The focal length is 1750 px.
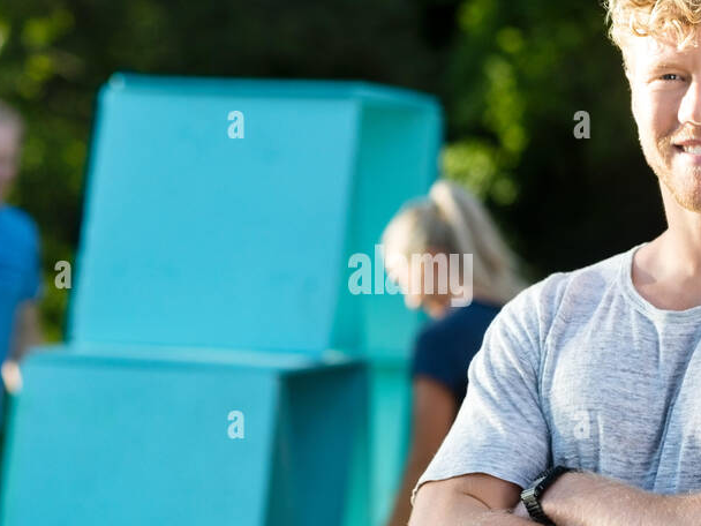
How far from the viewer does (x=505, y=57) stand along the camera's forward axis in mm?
15942

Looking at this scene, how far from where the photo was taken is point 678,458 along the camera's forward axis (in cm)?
205

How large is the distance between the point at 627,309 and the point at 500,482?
0.89 feet

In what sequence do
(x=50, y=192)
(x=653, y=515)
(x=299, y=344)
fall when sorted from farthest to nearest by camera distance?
(x=50, y=192) > (x=299, y=344) > (x=653, y=515)

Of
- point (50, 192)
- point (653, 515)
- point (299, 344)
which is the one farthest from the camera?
point (50, 192)

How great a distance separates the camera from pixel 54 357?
15.1 feet

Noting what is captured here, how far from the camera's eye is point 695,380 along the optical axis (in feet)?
6.64

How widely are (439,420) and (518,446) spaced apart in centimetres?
234

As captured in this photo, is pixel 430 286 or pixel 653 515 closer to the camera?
pixel 653 515

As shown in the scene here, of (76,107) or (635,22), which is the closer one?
(635,22)

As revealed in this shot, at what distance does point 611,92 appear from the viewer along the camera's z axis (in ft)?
51.0

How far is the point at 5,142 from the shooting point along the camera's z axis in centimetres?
588

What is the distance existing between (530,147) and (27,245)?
37.7 ft

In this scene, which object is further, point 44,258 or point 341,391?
point 44,258

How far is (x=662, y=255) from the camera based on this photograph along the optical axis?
216 centimetres

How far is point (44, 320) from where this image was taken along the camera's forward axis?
1375 centimetres

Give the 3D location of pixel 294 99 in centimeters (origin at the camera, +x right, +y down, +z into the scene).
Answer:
(-15, -44, 480)

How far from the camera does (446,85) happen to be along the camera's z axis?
1643cm

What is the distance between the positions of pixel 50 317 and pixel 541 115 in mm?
4814

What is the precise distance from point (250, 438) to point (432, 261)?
2.32 ft

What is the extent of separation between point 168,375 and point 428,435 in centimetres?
69

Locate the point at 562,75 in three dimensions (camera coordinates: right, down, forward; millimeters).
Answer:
(1859, -1644, 15387)

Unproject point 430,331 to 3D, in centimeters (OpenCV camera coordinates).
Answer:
(21, 18, 458)
